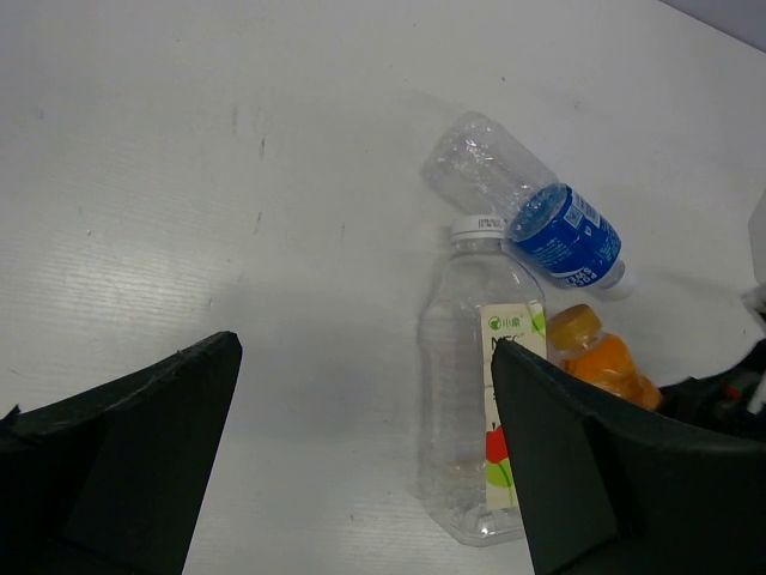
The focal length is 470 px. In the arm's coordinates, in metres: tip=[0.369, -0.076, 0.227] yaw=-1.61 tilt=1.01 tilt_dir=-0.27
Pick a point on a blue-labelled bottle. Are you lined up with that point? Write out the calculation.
Blue-labelled bottle: at (480, 168)
Where the gripper would land if lowered straight down: (277, 337)
Offset right in the image ≈ 0.142 m
Offset up in the image ≈ 0.129 m
Image right, in the arm's axes = (cos(yaw), sin(yaw)) = (cos(-1.61), sin(-1.61)) = (-0.039, -0.999)
Image up, in the arm's axes = (-sin(yaw), cos(yaw)) = (0.999, -0.039)
Move = offset right × image right + offset up × image up = 0.142 × (-0.039, -0.999) + 0.129 × (0.999, -0.039) = (0.123, -0.147) m
Target = tip + move = (0.369, -0.076) + (0.123, -0.147) = (0.492, -0.223) m
Length of the move = √(0.123² + (-0.147)²) = 0.192 m
Lined up (within 0.02 m)? 0.192 ≥ 0.02, so no
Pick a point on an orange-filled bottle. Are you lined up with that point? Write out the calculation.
Orange-filled bottle: at (594, 356)
Where the gripper would land if lowered straight down: (277, 337)
Offset right in the image ≈ 0.225 m
Offset up in the image ≈ -0.013 m
Image right, in the arm's axes = (cos(yaw), sin(yaw)) = (cos(-1.61), sin(-1.61)) = (-0.039, -0.999)
Image up, in the arm's axes = (-sin(yaw), cos(yaw)) = (0.999, -0.039)
Move = offset right × image right + offset up × image up = 0.225 × (-0.039, -0.999) + (-0.013) × (0.999, -0.039) = (-0.022, -0.224) m
Target = tip + move = (0.369, -0.076) + (-0.022, -0.224) = (0.347, -0.300) m
Length of the move = √((-0.022)² + (-0.224)²) = 0.225 m
Lined up (within 0.02 m)? 0.225 ≥ 0.02, so no
